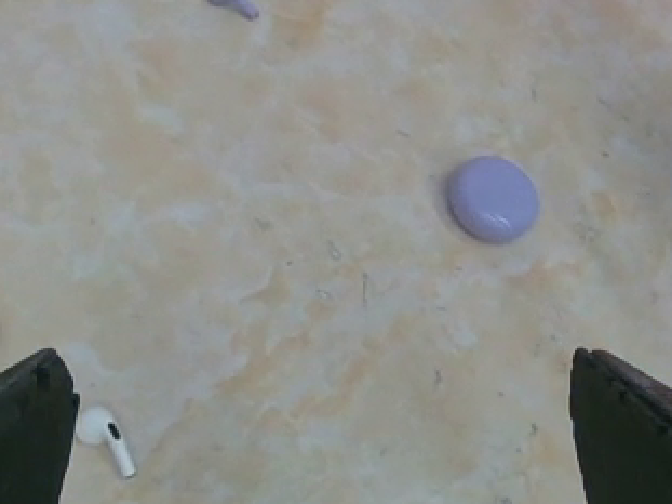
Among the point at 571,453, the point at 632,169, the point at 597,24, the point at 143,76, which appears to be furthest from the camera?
the point at 597,24

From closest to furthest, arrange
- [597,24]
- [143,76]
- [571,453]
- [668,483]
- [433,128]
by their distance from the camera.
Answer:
[668,483], [571,453], [143,76], [433,128], [597,24]

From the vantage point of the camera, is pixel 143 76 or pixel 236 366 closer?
pixel 236 366

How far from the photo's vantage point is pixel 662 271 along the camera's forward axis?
19.17 inches

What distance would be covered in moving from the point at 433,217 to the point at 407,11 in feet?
0.479

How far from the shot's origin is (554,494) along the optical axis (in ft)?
1.314

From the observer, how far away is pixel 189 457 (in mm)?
357

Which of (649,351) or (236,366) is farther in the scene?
(649,351)

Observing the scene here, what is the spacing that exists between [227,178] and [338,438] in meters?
0.141

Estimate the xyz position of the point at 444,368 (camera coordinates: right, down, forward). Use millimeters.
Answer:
(53, 57, 414)

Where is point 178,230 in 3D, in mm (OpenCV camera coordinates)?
(-76, -10, 406)

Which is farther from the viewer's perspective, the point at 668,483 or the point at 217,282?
the point at 217,282

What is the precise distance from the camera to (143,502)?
34.3 cm

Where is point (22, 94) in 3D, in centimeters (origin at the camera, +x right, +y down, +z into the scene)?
(-15.5, -7.8, 41.5)

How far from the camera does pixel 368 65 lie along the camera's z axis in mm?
492

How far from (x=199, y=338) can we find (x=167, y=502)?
0.075 metres

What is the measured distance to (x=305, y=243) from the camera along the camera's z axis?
424 mm

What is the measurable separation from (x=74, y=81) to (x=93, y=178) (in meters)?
0.058

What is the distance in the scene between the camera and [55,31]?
0.438m

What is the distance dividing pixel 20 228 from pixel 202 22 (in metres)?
0.162

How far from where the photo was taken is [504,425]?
1.345ft

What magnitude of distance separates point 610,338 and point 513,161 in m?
0.114

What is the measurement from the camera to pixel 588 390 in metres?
0.139
